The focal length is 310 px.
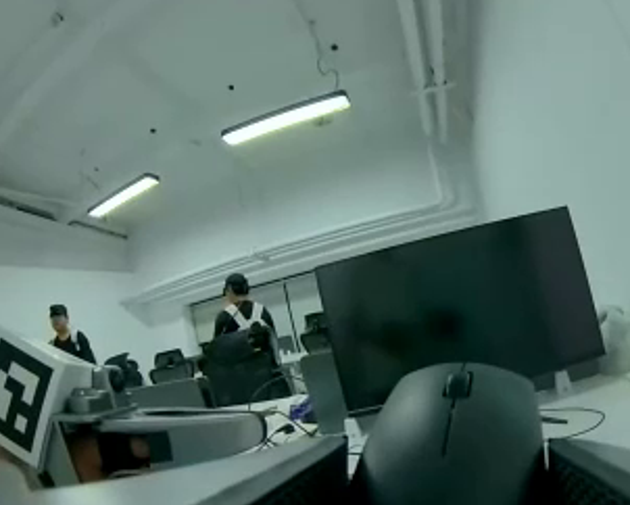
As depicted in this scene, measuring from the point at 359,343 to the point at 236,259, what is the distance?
11.050 ft

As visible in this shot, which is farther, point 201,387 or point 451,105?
point 451,105

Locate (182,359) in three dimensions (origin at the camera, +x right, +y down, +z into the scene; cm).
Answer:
(-136.2, 101.7, 322.6)

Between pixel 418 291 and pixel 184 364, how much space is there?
120.80 inches

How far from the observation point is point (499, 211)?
2278 mm

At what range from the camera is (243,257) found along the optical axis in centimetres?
386.5

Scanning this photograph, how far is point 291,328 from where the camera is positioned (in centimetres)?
415.4

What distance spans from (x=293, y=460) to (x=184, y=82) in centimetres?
340.6

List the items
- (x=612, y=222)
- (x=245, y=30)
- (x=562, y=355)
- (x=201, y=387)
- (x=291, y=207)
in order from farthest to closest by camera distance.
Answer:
(x=291, y=207) → (x=245, y=30) → (x=201, y=387) → (x=612, y=222) → (x=562, y=355)

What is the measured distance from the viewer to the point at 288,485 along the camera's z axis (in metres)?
0.075

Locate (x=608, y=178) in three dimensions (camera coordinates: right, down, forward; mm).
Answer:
(839, -254, 656)

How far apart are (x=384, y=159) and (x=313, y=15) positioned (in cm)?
157.6

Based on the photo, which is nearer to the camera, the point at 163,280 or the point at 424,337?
the point at 424,337

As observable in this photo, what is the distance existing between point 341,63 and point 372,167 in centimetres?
111.5

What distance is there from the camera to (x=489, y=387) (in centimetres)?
9.4

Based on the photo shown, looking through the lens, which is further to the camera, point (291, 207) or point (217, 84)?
point (291, 207)

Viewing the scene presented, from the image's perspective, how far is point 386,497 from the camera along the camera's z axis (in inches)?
3.11

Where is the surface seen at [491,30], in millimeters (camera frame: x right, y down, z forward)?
(909, -1375, 1484)

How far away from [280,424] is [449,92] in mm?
2927

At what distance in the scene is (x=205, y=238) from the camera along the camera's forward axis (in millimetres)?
4095

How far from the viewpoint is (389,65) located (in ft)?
8.739

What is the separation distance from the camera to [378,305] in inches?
26.37

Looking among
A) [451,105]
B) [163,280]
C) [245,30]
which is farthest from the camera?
[163,280]
